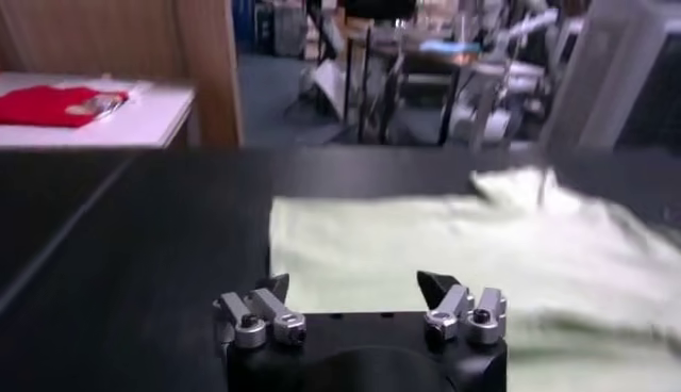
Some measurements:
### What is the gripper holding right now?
The gripper isn't holding anything that can be seen.

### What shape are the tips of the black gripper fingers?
The fingertips look angular and wedge-shaped.

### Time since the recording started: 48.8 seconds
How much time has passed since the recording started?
48.8 seconds have passed since the recording started.

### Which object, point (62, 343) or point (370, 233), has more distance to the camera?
point (370, 233)

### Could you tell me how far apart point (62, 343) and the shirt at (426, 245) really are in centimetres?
38.8

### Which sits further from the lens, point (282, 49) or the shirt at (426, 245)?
point (282, 49)

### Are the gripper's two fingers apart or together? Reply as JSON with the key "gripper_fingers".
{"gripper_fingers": "apart"}

